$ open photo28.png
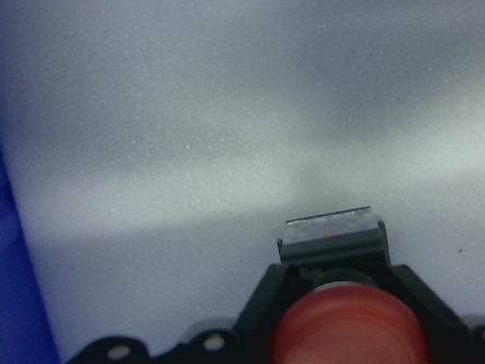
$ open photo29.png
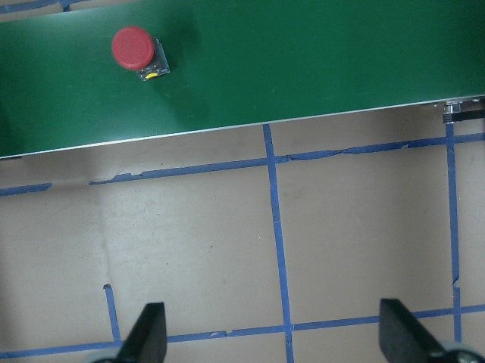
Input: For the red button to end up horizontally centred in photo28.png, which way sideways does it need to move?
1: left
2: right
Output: 1
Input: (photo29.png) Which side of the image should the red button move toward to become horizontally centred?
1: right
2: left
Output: 1
